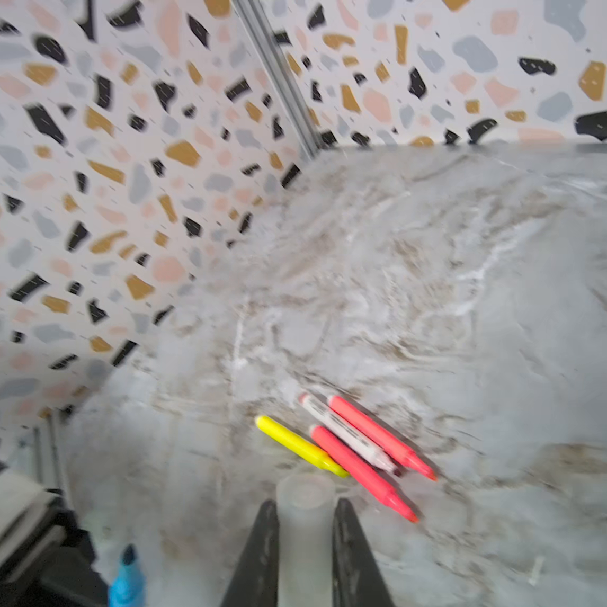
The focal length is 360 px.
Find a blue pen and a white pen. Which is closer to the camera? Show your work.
Blue pen: pixel (128, 588), depth ≈ 16.4 cm
White pen: pixel (336, 425), depth ≈ 33.9 cm
Depths: 16.4 < 33.9
Answer: blue pen
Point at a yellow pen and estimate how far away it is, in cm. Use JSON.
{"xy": [273, 429], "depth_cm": 37.6}
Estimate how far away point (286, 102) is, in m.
0.746
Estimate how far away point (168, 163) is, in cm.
66.1
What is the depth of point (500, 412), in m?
0.292
